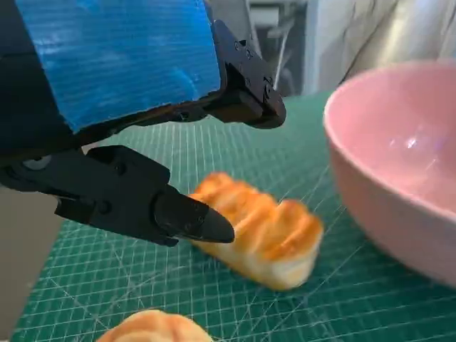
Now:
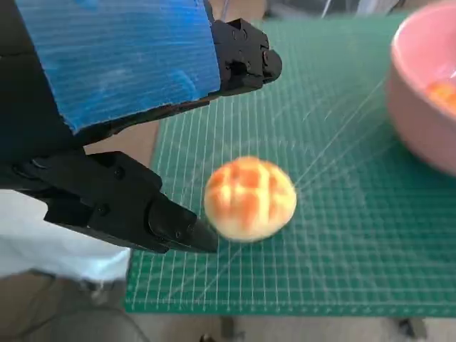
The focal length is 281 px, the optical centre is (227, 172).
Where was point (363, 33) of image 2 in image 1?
[306, 114]
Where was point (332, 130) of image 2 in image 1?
hidden
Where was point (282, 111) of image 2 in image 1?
hidden
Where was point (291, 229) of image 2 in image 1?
out of view
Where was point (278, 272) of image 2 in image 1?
out of view
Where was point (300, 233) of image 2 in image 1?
out of view
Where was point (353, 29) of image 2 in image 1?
[294, 111]
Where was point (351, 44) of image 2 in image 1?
[295, 125]
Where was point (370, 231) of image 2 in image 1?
out of view
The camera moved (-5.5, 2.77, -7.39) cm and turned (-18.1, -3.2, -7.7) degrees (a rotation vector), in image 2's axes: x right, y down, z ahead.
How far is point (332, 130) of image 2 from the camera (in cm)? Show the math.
Same point in image 1: hidden, so can't triangulate
Estimated depth ≈ 31.0 cm
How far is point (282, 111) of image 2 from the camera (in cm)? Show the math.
Same point in image 1: hidden, so can't triangulate
Estimated depth ≈ 33.1 cm
